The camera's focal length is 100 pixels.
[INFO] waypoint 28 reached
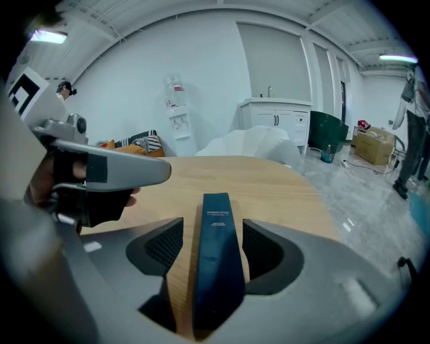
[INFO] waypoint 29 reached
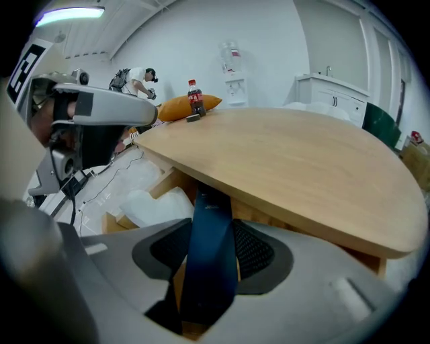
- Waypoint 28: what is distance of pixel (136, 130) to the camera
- 59.7 in.
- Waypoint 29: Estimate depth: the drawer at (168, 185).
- 7.0 in.
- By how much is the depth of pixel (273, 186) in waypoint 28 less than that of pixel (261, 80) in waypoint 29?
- 35.5 in.
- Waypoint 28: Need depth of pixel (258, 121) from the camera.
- 42.6 in.
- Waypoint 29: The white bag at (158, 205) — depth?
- 5.6 in.
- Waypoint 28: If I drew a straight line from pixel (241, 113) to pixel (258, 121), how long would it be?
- 16.3 in.
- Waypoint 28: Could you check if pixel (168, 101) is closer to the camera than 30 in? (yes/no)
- No.
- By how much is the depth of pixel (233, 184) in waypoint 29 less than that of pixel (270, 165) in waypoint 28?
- 7.4 in.
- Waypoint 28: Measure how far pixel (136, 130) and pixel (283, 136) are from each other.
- 84.2 in.
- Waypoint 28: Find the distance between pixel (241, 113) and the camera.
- 53.9 in.
